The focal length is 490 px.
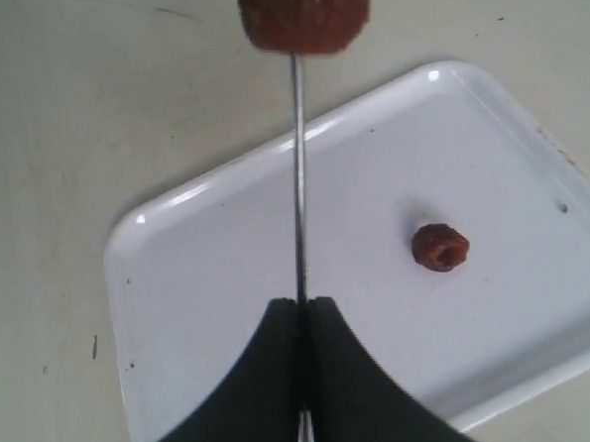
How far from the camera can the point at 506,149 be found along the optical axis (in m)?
0.276

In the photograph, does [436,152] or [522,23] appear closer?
[436,152]

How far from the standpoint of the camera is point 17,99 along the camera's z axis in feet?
1.431

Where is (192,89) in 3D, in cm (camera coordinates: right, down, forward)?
(-8.0, -10.3, 37.8)

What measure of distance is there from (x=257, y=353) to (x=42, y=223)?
1.023ft

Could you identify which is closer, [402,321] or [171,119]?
[402,321]

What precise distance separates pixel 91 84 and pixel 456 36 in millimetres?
298

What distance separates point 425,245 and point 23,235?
0.278m

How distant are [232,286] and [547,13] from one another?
27.1 centimetres

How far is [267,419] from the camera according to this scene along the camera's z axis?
71 millimetres

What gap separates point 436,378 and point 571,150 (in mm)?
146

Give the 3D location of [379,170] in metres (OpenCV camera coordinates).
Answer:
(0.051, -0.030, 0.292)

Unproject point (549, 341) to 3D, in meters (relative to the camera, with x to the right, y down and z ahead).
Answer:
(0.114, 0.054, 0.223)

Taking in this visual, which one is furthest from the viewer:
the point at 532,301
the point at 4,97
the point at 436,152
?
the point at 4,97

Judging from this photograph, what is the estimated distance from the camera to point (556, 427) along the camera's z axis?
209mm

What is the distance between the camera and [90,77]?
423 millimetres

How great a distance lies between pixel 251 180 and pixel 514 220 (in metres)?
0.156

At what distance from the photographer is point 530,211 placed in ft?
0.836

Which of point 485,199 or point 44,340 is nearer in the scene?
point 485,199

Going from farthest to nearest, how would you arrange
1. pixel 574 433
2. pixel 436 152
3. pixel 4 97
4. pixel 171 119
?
pixel 4 97
pixel 171 119
pixel 436 152
pixel 574 433

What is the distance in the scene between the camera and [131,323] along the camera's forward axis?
0.285 metres

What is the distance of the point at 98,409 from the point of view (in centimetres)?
26.9

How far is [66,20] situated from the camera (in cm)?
48.2
